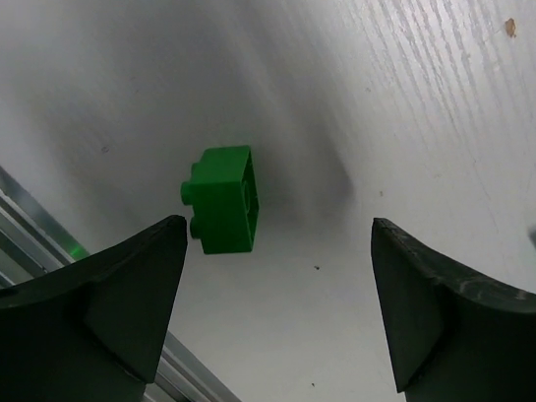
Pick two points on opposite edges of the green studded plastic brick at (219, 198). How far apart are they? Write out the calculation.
Physical size ~ 4.1 cm
Opposite edges: (214, 149), (225, 252)
Size in the image = sqrt((225 - 214)**2 + (252 - 149)**2) = 104 px
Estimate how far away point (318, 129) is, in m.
0.157
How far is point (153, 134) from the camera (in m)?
0.159
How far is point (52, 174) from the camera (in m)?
0.168
